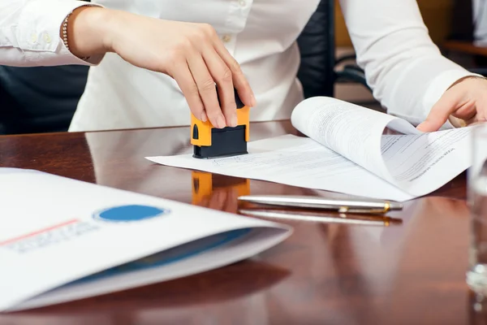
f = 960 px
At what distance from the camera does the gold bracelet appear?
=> Looking through the camera, the gold bracelet is about 106.0 cm away.
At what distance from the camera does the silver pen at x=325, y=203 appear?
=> Looking through the camera, the silver pen at x=325, y=203 is about 76.6 cm away.
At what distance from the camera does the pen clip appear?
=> Looking through the camera, the pen clip is about 76.2 cm away.
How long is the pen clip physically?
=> The longest visible dimension of the pen clip is 4.0 cm.
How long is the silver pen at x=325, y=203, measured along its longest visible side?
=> Measured along its longest side, the silver pen at x=325, y=203 is about 12.9 cm.
